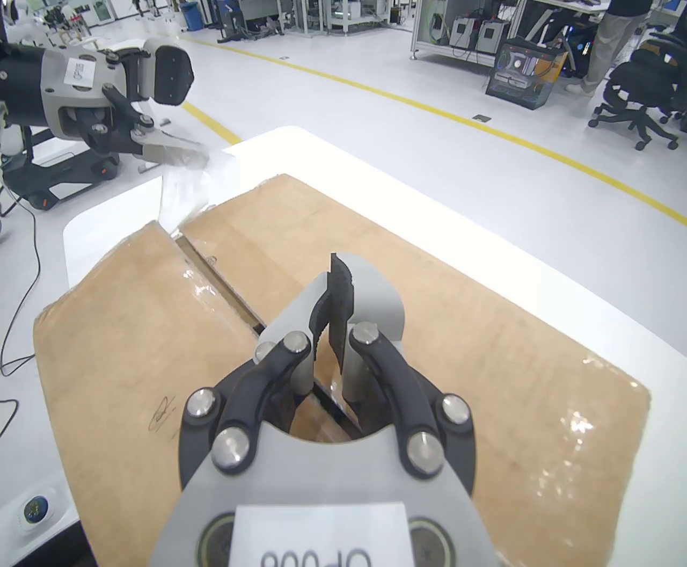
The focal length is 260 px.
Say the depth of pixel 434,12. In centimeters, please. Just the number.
256.8
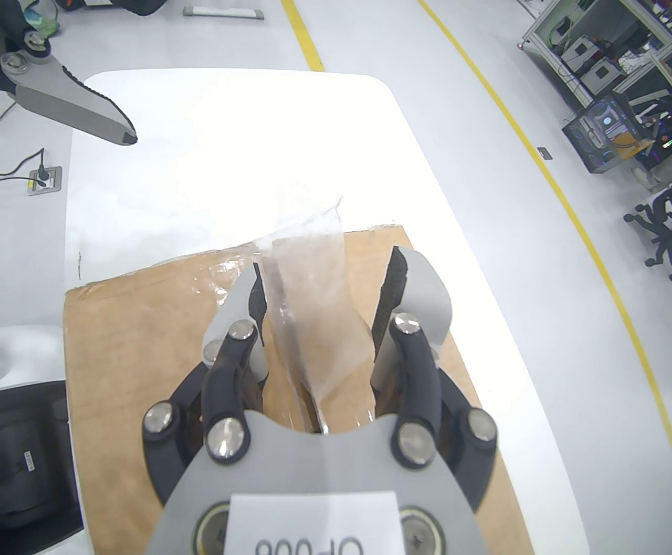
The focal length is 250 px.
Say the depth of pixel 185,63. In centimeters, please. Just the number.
123.7
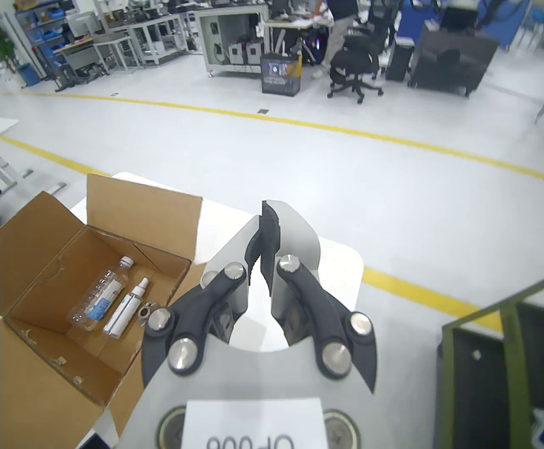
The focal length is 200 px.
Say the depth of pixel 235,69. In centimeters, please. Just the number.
308.0
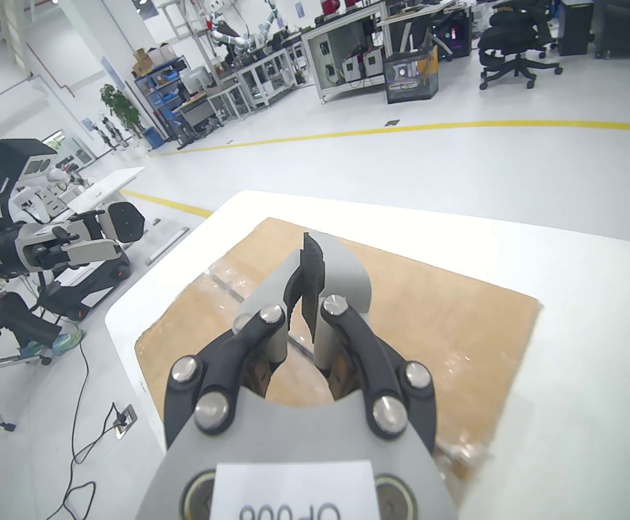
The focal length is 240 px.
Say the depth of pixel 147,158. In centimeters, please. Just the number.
526.5
